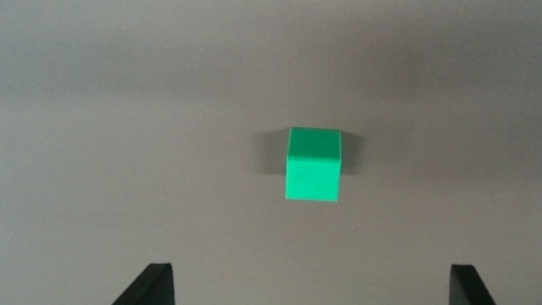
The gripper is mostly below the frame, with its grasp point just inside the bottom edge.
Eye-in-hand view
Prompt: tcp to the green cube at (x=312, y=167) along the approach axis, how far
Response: Something like 0.124 meters.

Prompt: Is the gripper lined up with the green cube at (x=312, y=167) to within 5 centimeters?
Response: Yes

